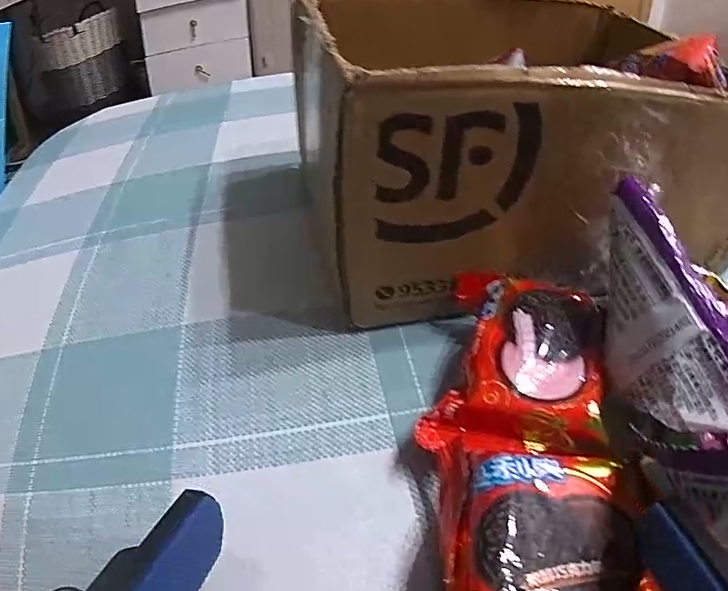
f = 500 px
Q1. Which is closer: the spot at pixel column 676, row 121, the red cookie packs at column 544, row 477?
A1. Going with the red cookie packs at column 544, row 477.

Q2. Estimate the distance from the camera to the table at column 120, row 330. Answer in cm.
A2. Roughly 26.0 cm from the viewpoint.

Q3. Measure the straight-line distance from the red cookie packs at column 544, row 477 to the table at column 120, row 330. Answer in cm.
A3. It comes to 23.0 cm.

Q4. distance camera the spot at pixel column 488, row 408
Answer in cm.
A4. 18.1 cm from the camera.

Q5. Can you tell how far the spot at pixel column 158, row 231 is from the camera? Answer in cm.
A5. The depth is 33.0 cm.

Q6. which is nearer, the spot at pixel column 99, row 82 or the spot at pixel column 364, row 540
A6. Should be the spot at pixel column 364, row 540.

Q7. How long would a straight line from the spot at pixel column 578, row 194 to the spot at pixel column 158, row 231 be? Answer in cm.
A7. Around 26.6 cm, point to point.

